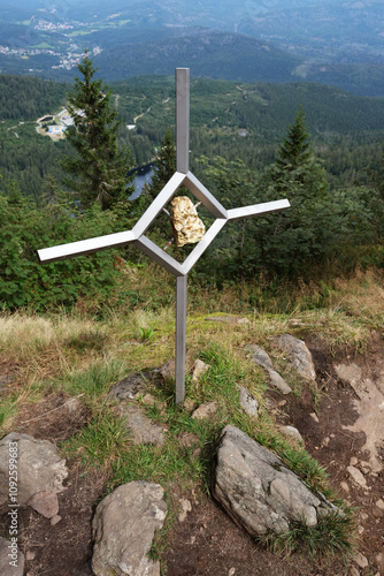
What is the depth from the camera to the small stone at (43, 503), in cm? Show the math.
Edge pixels: (27, 504), (58, 504)
Real size parallel to the image plane: about 19.5 cm
Apparent size = 58 - 27 = 31 px
Focal length: about 330 px
Distance from the camera = focal length * real size / apparent size = 330 * 19.5 / 31 = 207.6 cm
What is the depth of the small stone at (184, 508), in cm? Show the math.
Edge pixels: (183, 498), (182, 522)
Real size parallel to the image plane: about 15.5 cm
Apparent size = sqrt((183 - 182)^2 + (522 - 498)^2) = 24 px
Distance from the camera = focal length * real size / apparent size = 330 * 15.5 / 24 = 213.1 cm
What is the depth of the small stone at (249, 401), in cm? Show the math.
Edge pixels: (237, 386), (258, 411)
Real size parallel to the image plane: about 27.8 cm
Apparent size = sqrt((258 - 237)^2 + (411 - 386)^2) = 33 px
Distance from the camera = focal length * real size / apparent size = 330 * 27.8 / 33 = 278.0 cm
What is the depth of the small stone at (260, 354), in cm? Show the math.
Edge pixels: (249, 344), (270, 368)
Real size parallel to the image plane: about 32.5 cm
Apparent size = sqrt((270 - 249)^2 + (368 - 344)^2) = 32 px
Distance from the camera = focal length * real size / apparent size = 330 * 32.5 / 32 = 335.2 cm
